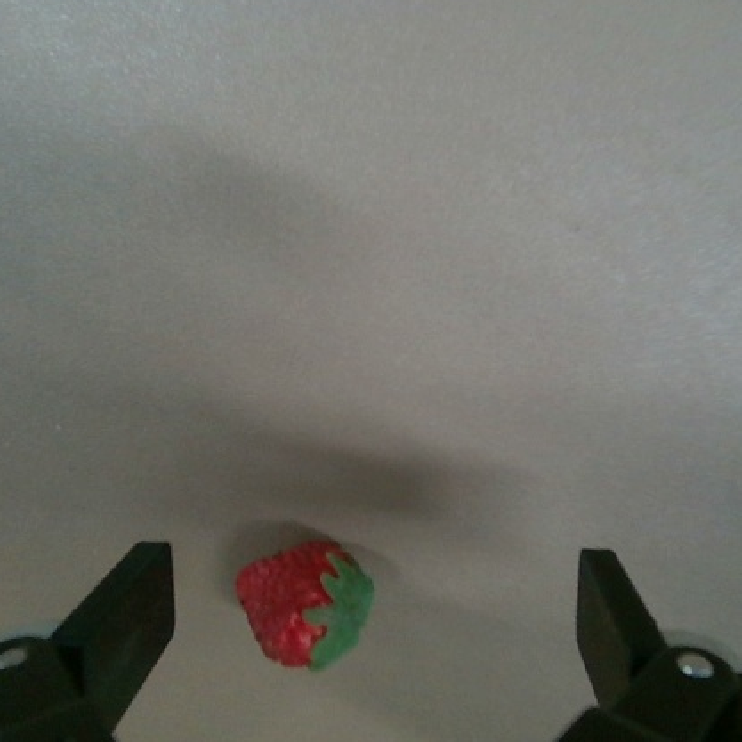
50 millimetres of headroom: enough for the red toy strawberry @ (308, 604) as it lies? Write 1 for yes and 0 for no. 1
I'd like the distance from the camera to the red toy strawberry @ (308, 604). 173 millimetres
